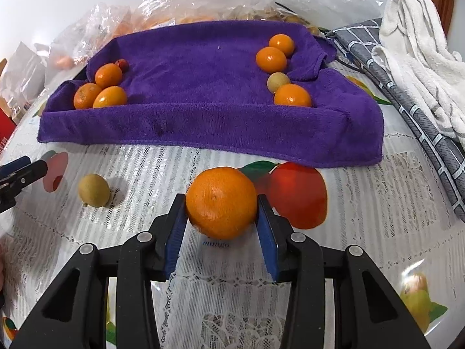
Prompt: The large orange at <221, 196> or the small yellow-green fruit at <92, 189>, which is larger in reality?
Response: large orange

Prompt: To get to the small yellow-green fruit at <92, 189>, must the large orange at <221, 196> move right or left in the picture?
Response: left

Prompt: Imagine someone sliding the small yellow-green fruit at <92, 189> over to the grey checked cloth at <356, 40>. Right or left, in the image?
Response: right

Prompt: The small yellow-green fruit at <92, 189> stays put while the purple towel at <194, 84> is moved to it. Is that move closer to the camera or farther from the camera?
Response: closer

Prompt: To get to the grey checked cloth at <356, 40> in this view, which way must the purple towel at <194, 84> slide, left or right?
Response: right

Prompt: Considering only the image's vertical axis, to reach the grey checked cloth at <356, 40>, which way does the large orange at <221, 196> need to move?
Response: up

